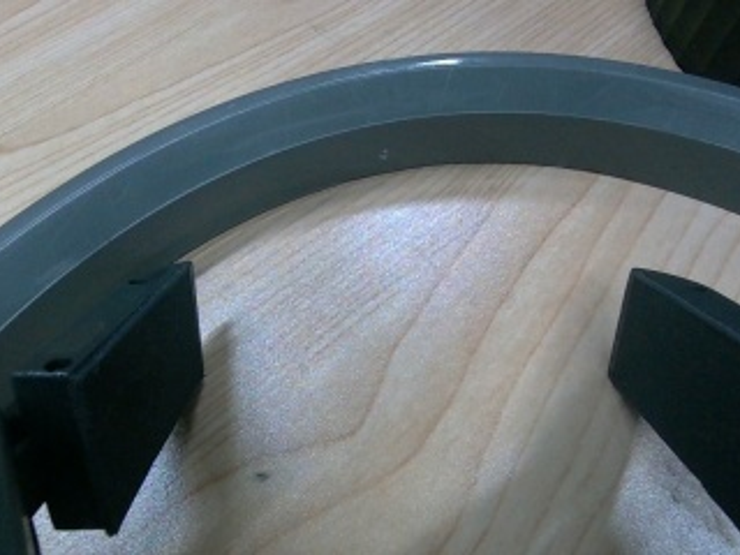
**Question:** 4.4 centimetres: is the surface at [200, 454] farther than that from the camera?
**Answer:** yes

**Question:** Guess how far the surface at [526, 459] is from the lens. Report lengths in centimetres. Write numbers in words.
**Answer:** nine centimetres

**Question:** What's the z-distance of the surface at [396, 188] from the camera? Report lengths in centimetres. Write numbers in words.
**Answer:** twelve centimetres

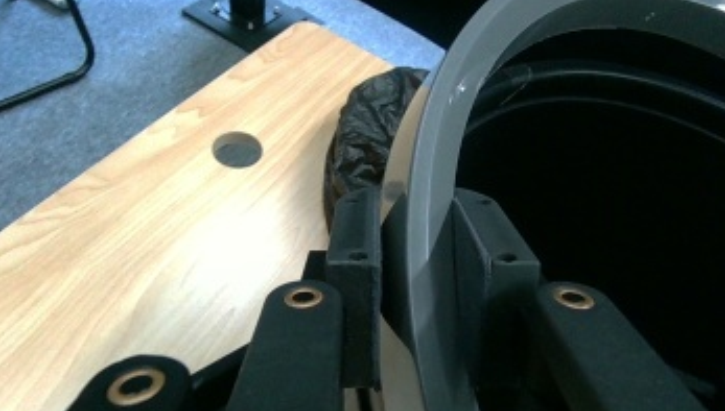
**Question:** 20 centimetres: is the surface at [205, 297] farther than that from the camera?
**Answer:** yes

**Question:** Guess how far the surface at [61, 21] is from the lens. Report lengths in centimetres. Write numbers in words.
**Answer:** one hundred thirty-eight centimetres

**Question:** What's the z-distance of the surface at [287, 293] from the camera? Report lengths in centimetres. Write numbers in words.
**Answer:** seven centimetres

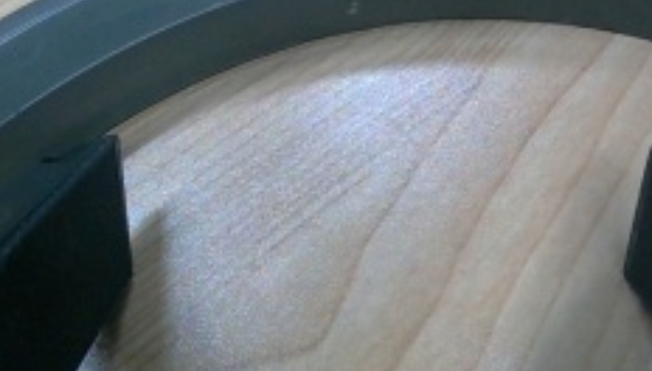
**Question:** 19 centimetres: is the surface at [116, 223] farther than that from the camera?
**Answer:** no

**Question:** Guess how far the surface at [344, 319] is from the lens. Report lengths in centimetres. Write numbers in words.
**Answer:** ten centimetres

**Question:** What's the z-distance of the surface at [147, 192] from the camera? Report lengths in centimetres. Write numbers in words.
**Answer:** eleven centimetres

